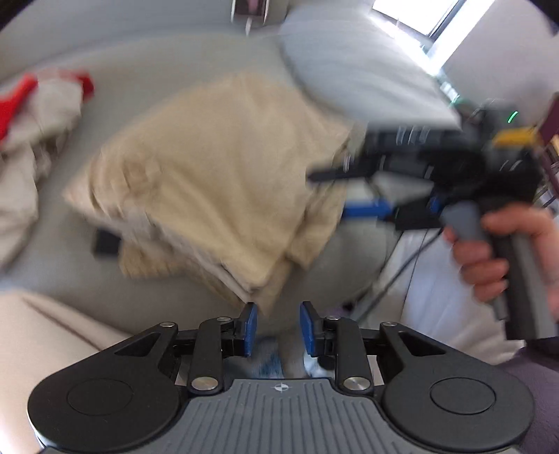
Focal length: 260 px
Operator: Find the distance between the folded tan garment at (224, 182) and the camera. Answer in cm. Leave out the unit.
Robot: 22.0
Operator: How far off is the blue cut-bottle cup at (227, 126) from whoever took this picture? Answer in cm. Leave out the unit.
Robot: Not in view.
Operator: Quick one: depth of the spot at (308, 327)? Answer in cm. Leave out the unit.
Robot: 10.4
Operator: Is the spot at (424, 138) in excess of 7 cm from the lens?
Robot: Yep.
